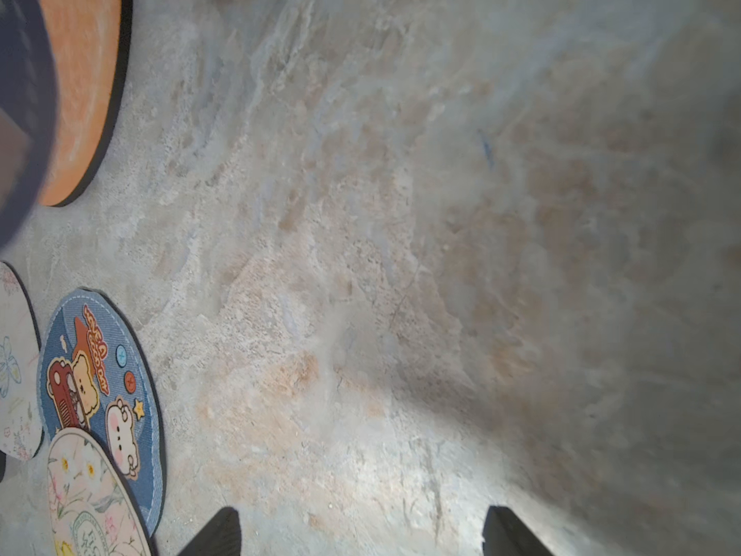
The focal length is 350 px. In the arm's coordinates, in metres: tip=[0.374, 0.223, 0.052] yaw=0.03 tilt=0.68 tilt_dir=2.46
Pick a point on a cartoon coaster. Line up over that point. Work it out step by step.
Cartoon coaster: pixel (96, 388)
Where the gripper would land: (417, 465)
Gap right in the picture ~ -0.250 m
Gap up in the picture ~ -0.005 m (measured parallel to the ground, though from here the point appears above the landing spot)
Picture right, in the arm's axes = (cos(yaw), sin(yaw)) = (cos(0.03), sin(0.03)) = (1.000, 0.030)
Picture up, in the arm's axes = (-sin(yaw), cos(yaw)) = (-0.030, 1.000)
Move = gap right * picture right + gap up * picture up = -0.250 * (1.000, 0.030) + (-0.005) * (-0.030, 1.000) = (-0.250, -0.013) m
Goal = tip + move = (0.374, 0.223) + (-0.250, -0.013) = (0.124, 0.210) m
Distance to move = sqrt((-0.250)**2 + (-0.013)**2) = 0.250 m
Already lined up (within 0.02 m)? 0.250 >= 0.02, so no
